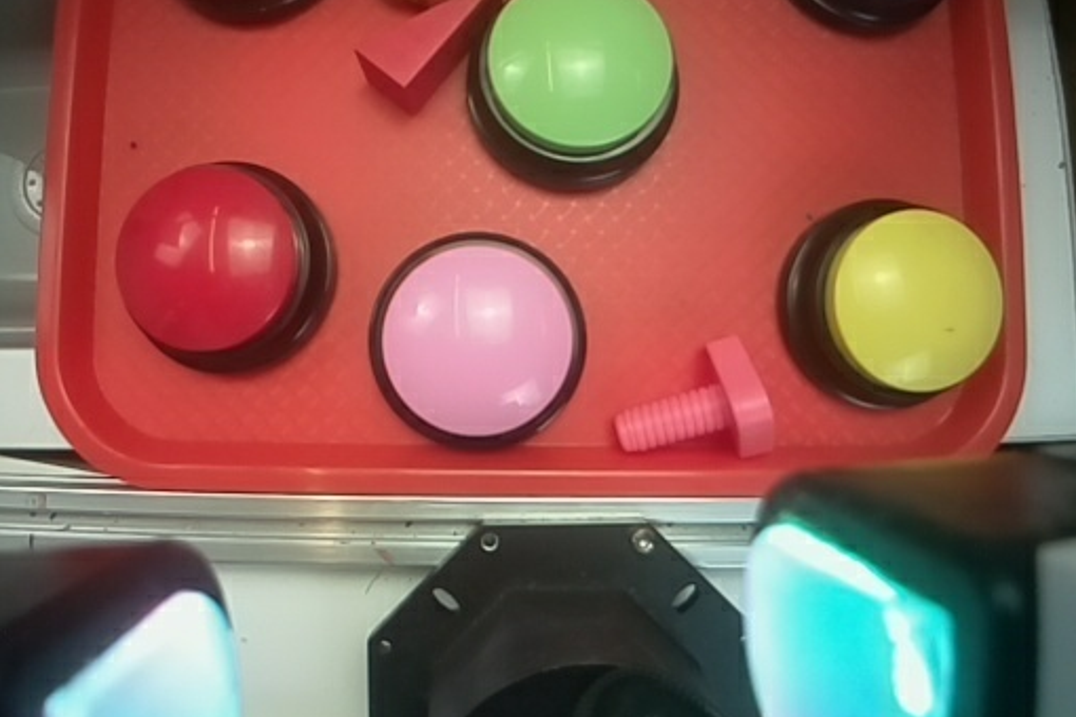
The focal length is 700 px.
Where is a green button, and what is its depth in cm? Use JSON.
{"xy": [581, 45], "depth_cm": 25.6}
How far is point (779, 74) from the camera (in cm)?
29.5
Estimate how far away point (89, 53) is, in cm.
28.3
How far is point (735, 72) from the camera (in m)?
0.29
